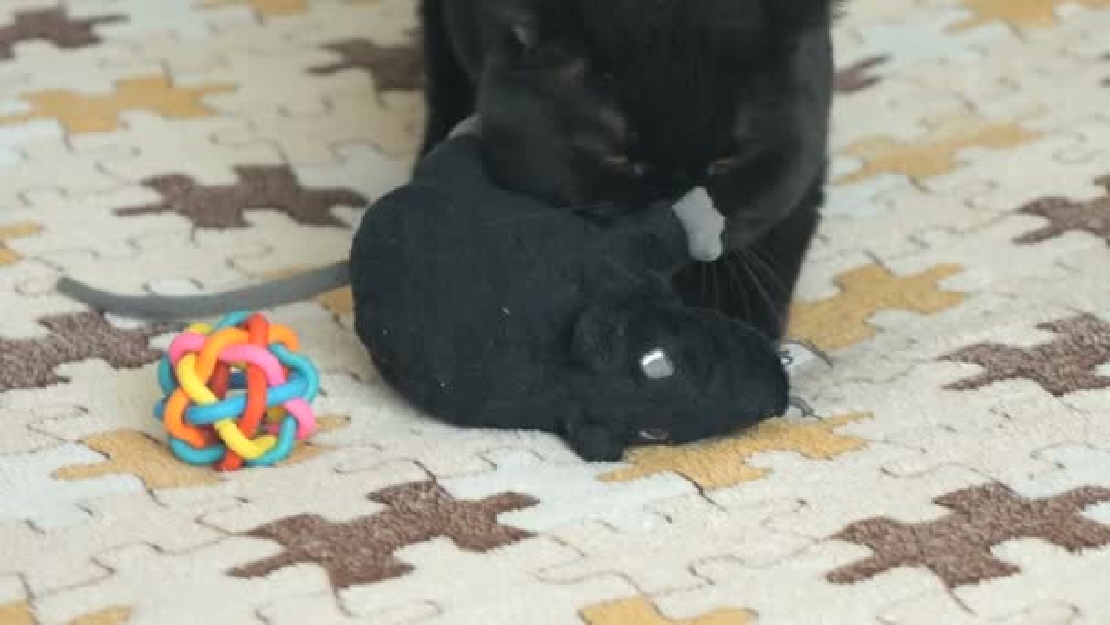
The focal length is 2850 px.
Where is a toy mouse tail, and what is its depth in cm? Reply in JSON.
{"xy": [210, 302], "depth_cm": 115.5}
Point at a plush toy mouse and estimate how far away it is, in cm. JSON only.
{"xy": [550, 315], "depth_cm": 102.1}
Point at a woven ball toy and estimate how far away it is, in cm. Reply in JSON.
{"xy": [236, 393], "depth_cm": 102.9}
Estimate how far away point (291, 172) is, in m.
1.347
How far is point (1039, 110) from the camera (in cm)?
140.4
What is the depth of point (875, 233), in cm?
126.5
